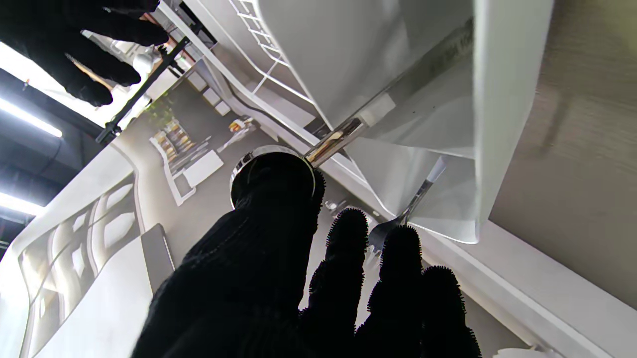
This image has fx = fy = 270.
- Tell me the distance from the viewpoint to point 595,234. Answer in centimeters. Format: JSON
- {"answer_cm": 23.3}
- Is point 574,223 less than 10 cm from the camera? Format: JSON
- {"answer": false}
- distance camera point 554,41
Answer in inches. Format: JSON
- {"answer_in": 5.5}
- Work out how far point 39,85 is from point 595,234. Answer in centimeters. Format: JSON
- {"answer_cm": 361.9}
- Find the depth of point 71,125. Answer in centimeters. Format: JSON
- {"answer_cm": 336.9}
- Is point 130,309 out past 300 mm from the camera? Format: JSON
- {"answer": true}
